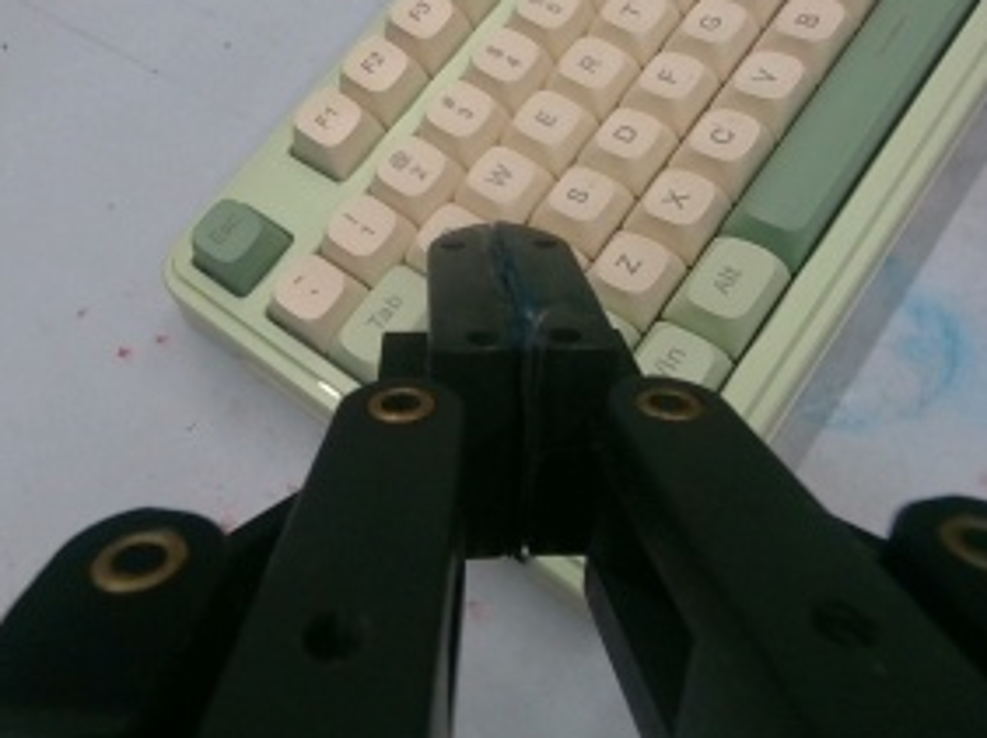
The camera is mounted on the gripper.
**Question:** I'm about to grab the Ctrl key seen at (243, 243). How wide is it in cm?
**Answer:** 1.9 centimeters

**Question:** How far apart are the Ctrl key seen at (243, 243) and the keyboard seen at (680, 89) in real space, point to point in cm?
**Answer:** 10.7 centimeters

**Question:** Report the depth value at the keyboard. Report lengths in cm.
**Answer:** 17.5 centimeters

